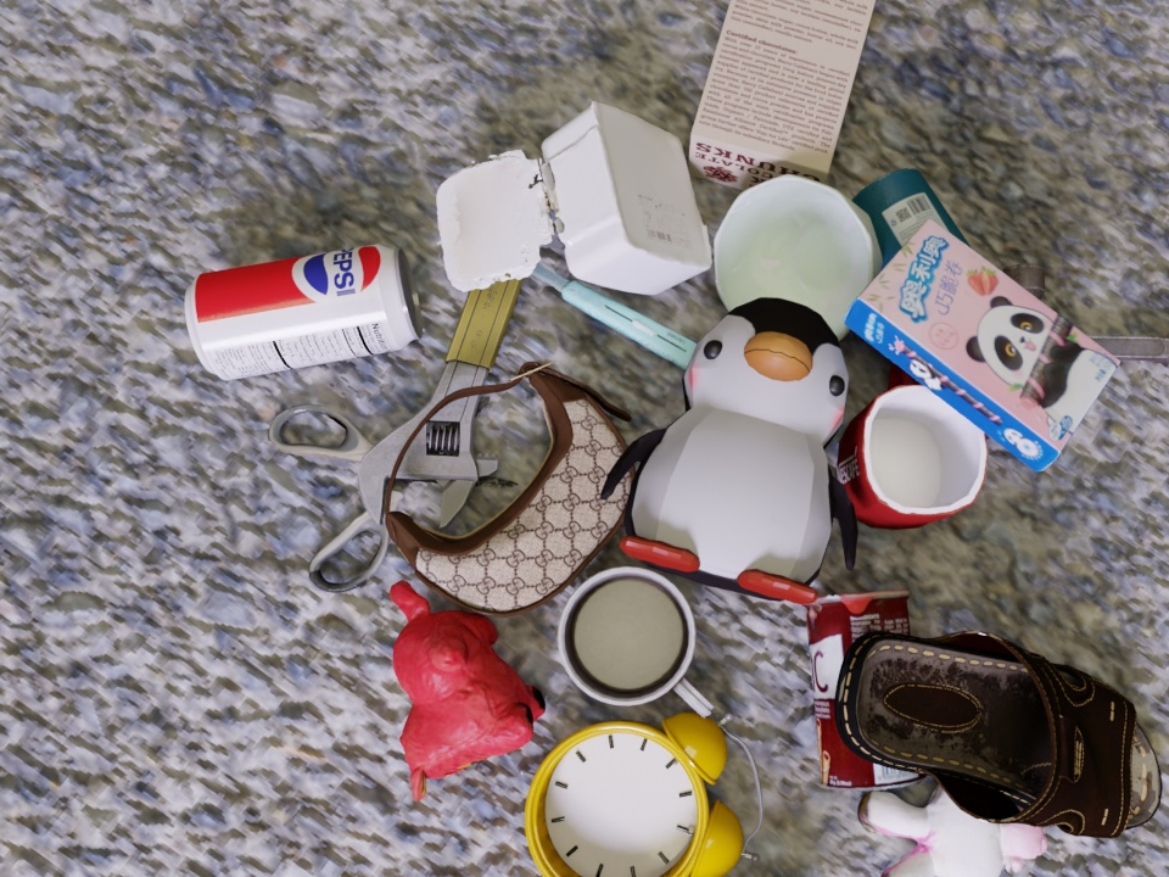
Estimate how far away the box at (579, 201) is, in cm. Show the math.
Edge pixels: (435, 201), (697, 203)
Physical span ≈ 17.3 cm
Span in pixels = √((697 - 435)² + (203 - 201)²) = 262 px
Focal length ≈ 1120 px
Distance from the camera = focal length × physical span / span in pixels = 1120 × 17.3 / 262 = 74.0 cm
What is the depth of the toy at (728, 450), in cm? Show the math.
Edge pixels: (769, 297), (769, 599)
Physical span ≈ 19.1 cm
Span in pixels = 599 - 297 = 302 px
Distance from the camera = focal length × physical span / span in pixels = 1120 × 19.1 / 302 = 70.8 cm
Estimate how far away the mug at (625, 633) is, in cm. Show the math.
Edge pixels: (556, 642), (695, 642)
Physical span ≈ 8.9 cm
Span in pixels = 695 - 556 = 139 px
Distance from the camera = focal length × physical span / span in pixels = 1120 × 8.9 / 139 = 71.7 cm
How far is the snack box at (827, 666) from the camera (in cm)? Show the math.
Edge pixels: (856, 594), (869, 790)
Physical span ≈ 12.7 cm
Span in pixels = √((869 - 856)² + (790 - 594)²) = 196 px
Distance from the camera = focal length × physical span / span in pixels = 1120 × 12.7 / 196 = 72.6 cm
